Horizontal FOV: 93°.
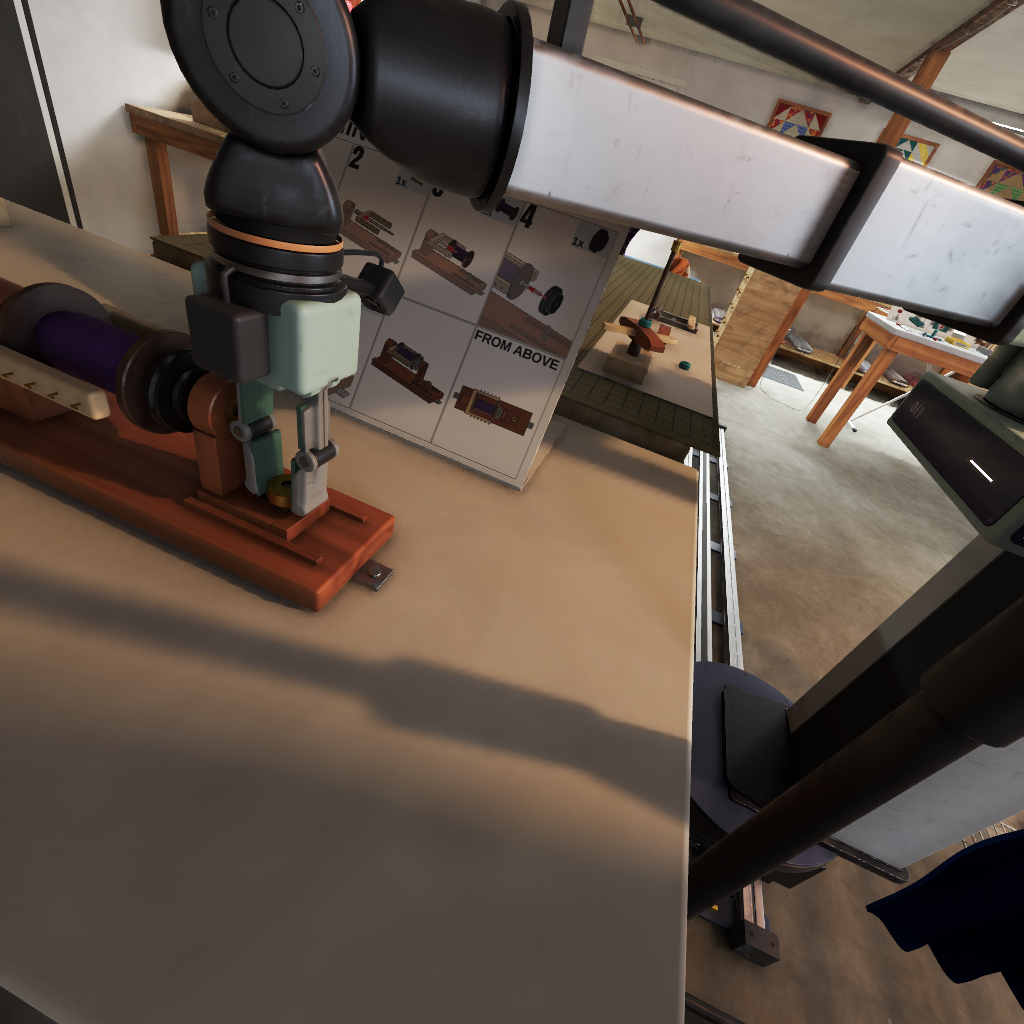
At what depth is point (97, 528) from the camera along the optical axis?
337 millimetres

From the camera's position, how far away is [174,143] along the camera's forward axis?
2.520 metres

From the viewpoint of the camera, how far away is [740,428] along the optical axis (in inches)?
132.00

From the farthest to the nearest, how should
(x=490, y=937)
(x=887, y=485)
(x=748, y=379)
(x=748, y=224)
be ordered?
(x=748, y=379)
(x=887, y=485)
(x=748, y=224)
(x=490, y=937)

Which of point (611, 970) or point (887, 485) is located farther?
point (887, 485)

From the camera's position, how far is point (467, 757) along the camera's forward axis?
27.7cm

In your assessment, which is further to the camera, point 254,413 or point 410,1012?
point 254,413

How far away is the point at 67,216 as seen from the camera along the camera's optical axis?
8.070 feet

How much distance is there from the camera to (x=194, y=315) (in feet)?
0.771

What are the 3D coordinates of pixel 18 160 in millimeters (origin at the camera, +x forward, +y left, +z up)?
(2207, 2259, 1609)

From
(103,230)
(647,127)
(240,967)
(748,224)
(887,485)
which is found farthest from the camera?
(887,485)

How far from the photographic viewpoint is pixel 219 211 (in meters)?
0.215

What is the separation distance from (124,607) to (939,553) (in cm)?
342.2

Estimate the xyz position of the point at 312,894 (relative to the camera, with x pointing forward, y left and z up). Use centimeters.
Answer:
(21.3, 8.8, -16.9)

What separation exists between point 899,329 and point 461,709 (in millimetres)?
3830

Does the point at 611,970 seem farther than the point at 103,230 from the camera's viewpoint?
No

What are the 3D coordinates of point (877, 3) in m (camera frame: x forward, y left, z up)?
(2.780, -2.107, 2.932)

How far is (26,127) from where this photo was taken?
218.9 centimetres

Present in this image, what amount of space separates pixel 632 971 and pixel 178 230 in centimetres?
387.0

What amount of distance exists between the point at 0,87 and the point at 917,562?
4740 mm

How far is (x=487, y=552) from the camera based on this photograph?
0.419m

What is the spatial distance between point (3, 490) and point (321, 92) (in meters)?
0.355

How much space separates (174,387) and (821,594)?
7.558 ft
